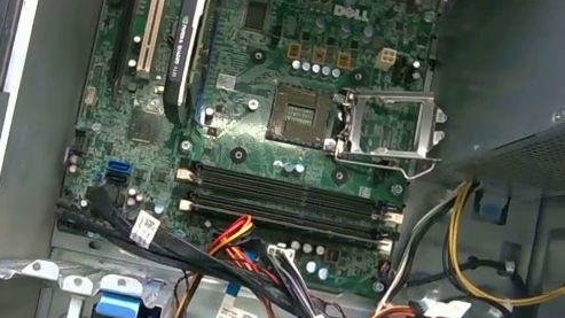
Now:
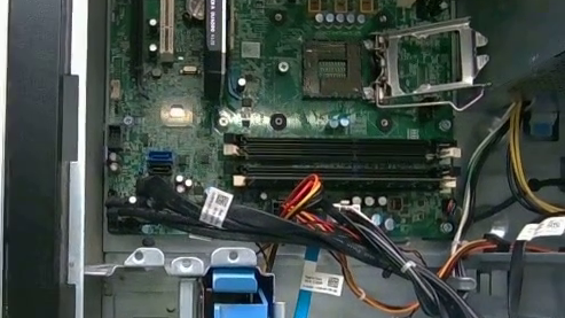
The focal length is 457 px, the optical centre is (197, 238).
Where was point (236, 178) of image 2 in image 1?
[183, 203]
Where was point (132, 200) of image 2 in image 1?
[83, 203]
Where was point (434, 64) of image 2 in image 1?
[399, 130]
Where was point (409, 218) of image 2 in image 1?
[345, 271]
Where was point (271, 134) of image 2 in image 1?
[229, 166]
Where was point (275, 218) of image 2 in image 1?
[197, 250]
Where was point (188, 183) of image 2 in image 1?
[139, 197]
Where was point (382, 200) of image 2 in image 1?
[320, 249]
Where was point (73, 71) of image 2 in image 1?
[6, 89]
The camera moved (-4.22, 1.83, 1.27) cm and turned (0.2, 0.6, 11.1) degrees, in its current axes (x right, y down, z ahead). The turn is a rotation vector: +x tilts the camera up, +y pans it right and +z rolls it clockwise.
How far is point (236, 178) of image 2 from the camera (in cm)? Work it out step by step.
In image 1: (183, 203)
Lens distortion: small
Without the rotation = (183, 203) rotated by (-0.2, -0.6, -11.1) degrees = (172, 208)
Shift in x = 172 - 236 = -64 px
Pixels from centre = 172 - 197 = -25 px
Depth = (focal length * move right - pixels from centre * move ahead) / shift = (457 * (-4.22) - (-25) * 1.27) / (-64) = (-1928.54 - (-31.75)) / (-64) = -1896.79 / (-64) = 29.6 cm
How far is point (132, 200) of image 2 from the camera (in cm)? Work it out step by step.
In image 1: (83, 203)
Lens distortion: small
Without the rotation = (83, 203) rotated by (-0.2, -0.6, -11.1) degrees = (73, 228)
Shift in x = 73 - 132 = -59 px
Pixels from centre = 73 - 197 = -124 px
Depth = (focal length * move right - pixels from centre * move ahead) / shift = (457 * (-4.22) - (-124) * 1.27) / (-59) = (-1928.54 - (-157.48)) / (-59) = -1771.06 / (-59) = 30.0 cm
